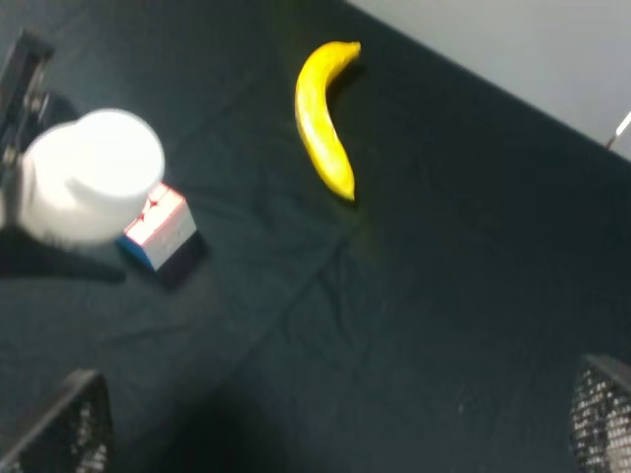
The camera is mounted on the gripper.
Which of the yellow banana located at 324,118 or point 227,377 is the shorter distance from the camera? point 227,377
distance from camera to point 513,403? 0.515 m
Straight-line distance, point 79,34 to the yellow banana located at 324,118? 0.310 m
I'd like the distance from the camera to point 555,266. 0.575 m
Compute the depth of point 418,346 in camera coordinates. 0.534 m
